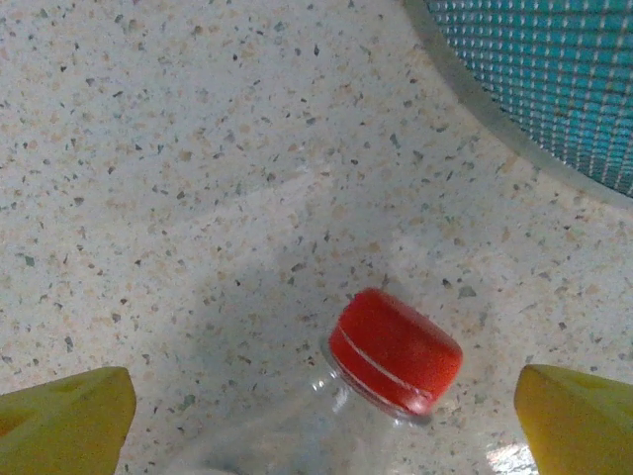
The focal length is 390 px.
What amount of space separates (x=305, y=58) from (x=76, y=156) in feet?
0.28

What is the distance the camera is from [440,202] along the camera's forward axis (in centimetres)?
12.3

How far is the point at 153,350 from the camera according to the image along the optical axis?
133 millimetres

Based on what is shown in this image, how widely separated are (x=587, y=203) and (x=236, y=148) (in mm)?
112

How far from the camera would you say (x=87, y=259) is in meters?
0.13

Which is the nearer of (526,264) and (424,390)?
(424,390)

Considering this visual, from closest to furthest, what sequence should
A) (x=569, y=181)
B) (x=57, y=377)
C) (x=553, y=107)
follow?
(x=553, y=107), (x=569, y=181), (x=57, y=377)

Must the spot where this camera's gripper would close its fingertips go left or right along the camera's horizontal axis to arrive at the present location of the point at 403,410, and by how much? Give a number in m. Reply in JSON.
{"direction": "right", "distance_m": 0.021}

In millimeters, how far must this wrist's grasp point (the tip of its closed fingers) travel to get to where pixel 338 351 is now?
16

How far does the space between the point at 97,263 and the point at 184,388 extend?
0.172ft

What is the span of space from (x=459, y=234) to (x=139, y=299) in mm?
109

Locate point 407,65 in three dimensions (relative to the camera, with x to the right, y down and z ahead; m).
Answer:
(0.028, -0.055, 0.121)

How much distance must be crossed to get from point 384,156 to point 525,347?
7.6 cm

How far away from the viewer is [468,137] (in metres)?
0.12

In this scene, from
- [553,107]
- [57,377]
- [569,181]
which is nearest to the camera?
[553,107]

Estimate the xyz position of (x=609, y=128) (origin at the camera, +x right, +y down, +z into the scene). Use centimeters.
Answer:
(6.7, -2.6, 8.8)

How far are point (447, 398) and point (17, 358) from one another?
0.15m

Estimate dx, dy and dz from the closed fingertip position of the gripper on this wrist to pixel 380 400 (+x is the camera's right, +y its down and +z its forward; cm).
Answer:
(1.5, 0.8, 1.0)

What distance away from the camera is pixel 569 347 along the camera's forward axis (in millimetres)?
123

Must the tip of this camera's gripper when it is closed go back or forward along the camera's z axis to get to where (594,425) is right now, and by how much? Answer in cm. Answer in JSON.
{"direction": "back", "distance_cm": 2.5}

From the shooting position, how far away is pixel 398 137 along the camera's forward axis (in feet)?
0.40

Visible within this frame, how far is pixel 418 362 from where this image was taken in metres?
0.10

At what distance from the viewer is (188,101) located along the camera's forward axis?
12.6 cm

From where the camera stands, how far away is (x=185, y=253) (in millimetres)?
130

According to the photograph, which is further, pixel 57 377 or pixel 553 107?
pixel 57 377

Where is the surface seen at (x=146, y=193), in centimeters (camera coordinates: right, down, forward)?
(-5.7, -1.6, 12.9)

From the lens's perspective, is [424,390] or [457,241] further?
[457,241]
